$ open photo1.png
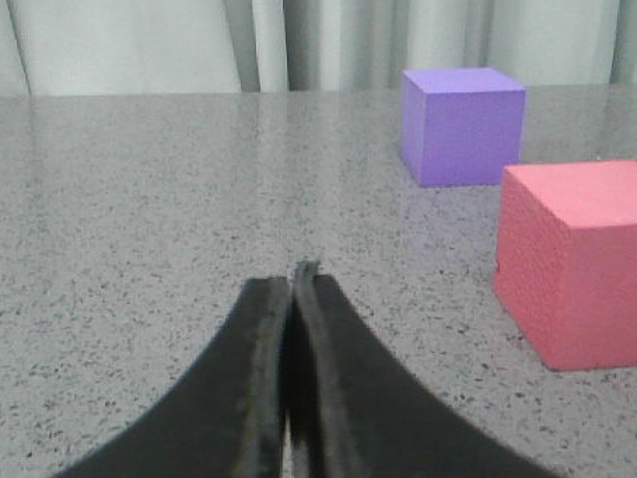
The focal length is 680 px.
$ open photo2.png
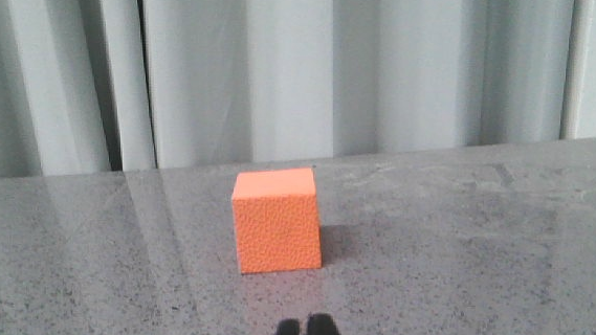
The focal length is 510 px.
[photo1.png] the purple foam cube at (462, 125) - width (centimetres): 7.8
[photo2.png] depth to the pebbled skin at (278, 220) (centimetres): 36.2
